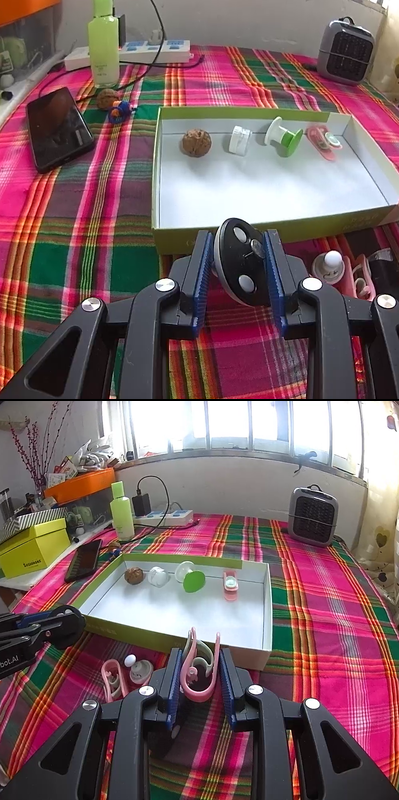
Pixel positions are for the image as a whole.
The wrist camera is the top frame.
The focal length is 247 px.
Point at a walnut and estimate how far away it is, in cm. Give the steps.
Location: (196, 142)
Endpoints: (181, 139), (210, 146)
Apparent size = √((210 - 181)² + (146 - 139)²) = 30 px
Real size ≈ 2.9 cm
Depth = focal length × real size / apparent size = 247 × 2.9 / 30 = 23.9 cm
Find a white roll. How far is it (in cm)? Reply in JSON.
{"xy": [238, 139], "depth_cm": 24.0}
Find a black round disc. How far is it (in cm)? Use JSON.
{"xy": [242, 263], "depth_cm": 10.9}
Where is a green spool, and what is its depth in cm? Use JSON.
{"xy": [284, 136], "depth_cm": 25.4}
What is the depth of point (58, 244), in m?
0.16
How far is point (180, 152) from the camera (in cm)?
24.7
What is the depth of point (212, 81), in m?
0.38
